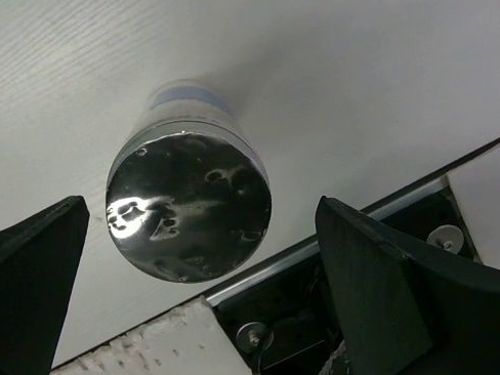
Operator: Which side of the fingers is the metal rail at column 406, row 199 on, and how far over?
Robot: 15.4 cm to the right
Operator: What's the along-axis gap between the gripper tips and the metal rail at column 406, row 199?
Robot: ~8.7 cm
